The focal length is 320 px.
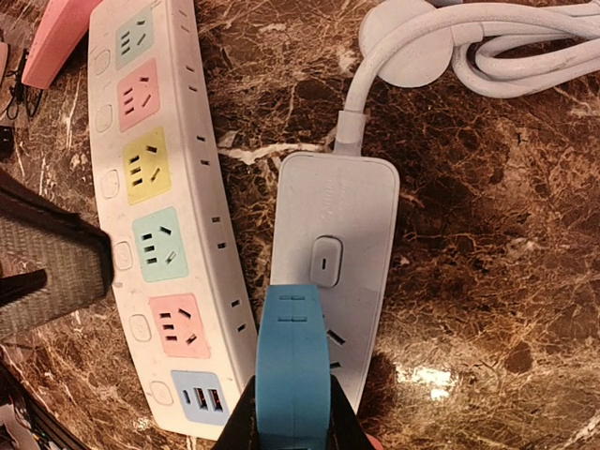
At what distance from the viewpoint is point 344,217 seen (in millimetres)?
108

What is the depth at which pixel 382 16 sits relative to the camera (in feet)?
0.320

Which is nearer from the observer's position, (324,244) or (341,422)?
(341,422)

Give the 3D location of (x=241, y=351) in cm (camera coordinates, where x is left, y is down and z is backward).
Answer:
(2.4, 6.0, -14.5)

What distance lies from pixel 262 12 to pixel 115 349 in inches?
10.28

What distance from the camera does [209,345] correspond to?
144 mm

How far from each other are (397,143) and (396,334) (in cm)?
8.9

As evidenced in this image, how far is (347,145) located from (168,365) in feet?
0.471

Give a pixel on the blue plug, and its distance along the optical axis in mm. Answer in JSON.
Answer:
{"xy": [293, 357], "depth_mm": 67}

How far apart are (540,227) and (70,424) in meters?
0.487

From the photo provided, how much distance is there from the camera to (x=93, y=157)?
16.8 centimetres

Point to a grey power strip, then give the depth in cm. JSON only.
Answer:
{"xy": [342, 216], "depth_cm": 10.8}

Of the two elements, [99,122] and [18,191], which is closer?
[18,191]

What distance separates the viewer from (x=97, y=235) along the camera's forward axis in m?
0.069

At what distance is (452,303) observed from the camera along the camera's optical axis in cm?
13.1

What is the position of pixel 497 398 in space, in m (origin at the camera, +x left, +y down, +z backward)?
(-0.104, 0.088, -0.123)

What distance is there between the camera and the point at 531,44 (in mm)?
103

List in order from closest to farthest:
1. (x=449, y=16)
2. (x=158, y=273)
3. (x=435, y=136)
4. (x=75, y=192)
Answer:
(x=449, y=16)
(x=435, y=136)
(x=158, y=273)
(x=75, y=192)

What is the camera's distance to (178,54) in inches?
5.75
